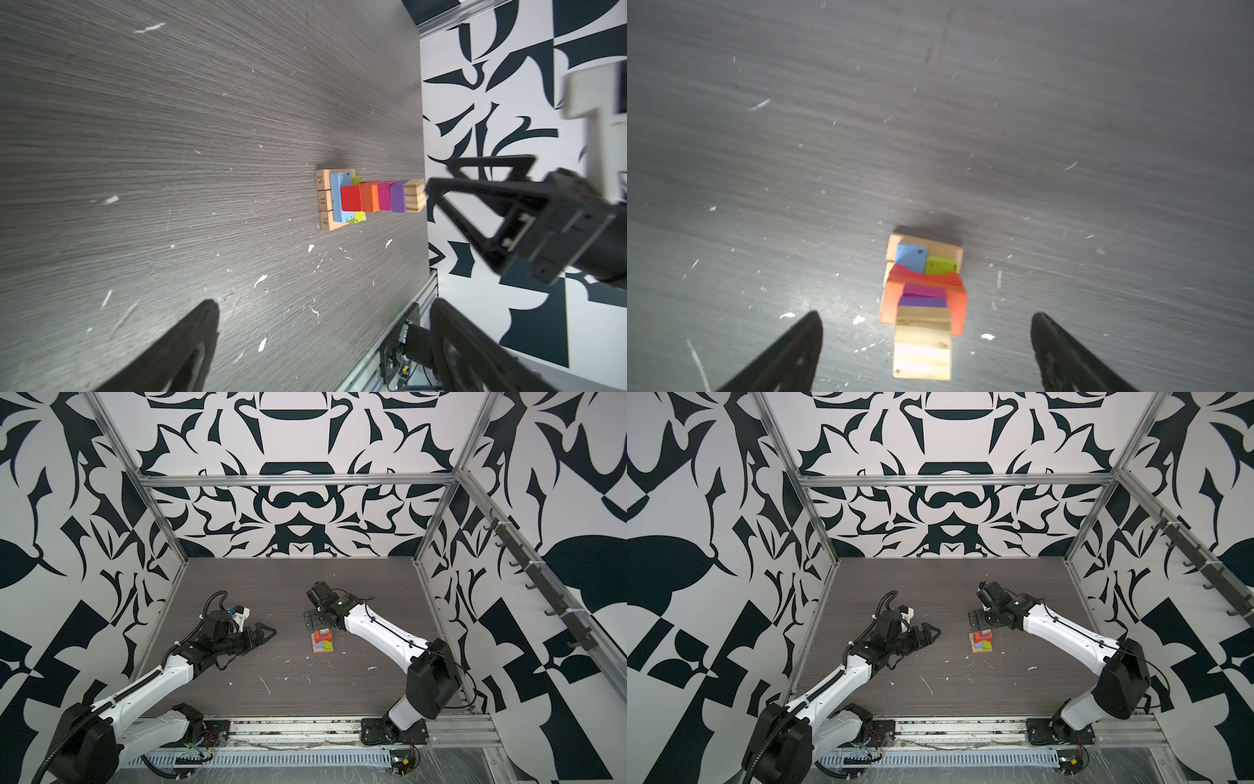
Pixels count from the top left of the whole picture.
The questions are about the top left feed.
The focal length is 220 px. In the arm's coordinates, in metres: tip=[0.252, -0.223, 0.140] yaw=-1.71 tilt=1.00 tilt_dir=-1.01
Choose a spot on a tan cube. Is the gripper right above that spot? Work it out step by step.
Tan cube: pixel (415, 196)
Spot straight below the gripper: (197, 267)
Offset right in the picture ≈ 0.171 m
Offset up in the picture ≈ 0.055 m
Picture right, in the arm's axes = (cos(yaw), sin(yaw)) = (cos(-1.71), sin(-1.71)) = (-0.139, -0.990)
Picture up, in the arm's axes = (-sin(yaw), cos(yaw)) = (0.990, -0.139)
Move = offset right · picture right + offset up · picture up = 0.171 · (-0.139, -0.990) + 0.055 · (0.990, -0.139) = (0.031, -0.177) m
Goal = tip + move = (0.252, -0.223) + (0.031, -0.177) = (0.283, -0.400) m
Distance to move = √(0.031² + (-0.177)²) = 0.180 m
Lined up (within 0.02 m)? 0.180 ≥ 0.02, so no
